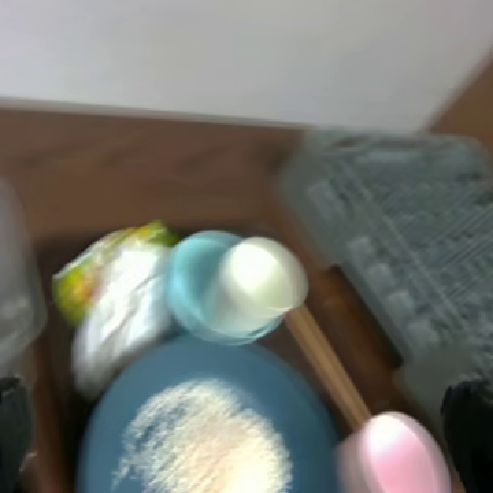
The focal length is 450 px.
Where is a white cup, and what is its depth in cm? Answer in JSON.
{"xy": [259, 286], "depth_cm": 41.3}
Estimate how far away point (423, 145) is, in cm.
79.7
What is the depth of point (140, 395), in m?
0.360
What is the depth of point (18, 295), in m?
0.276
